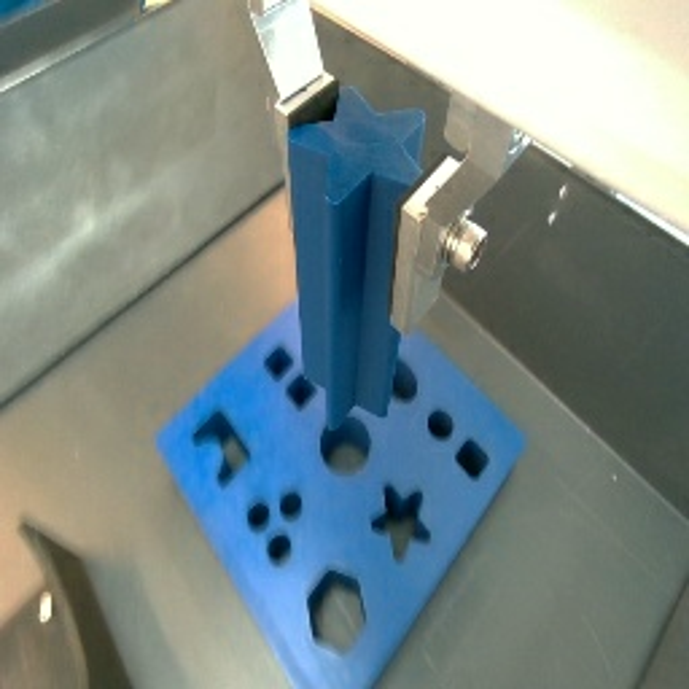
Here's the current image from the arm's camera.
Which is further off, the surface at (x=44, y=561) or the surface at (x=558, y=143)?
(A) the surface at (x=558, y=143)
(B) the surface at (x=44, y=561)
B
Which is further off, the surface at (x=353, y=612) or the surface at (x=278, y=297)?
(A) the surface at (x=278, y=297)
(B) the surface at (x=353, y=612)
A
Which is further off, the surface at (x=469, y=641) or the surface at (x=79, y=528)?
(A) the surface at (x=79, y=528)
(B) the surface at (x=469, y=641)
A
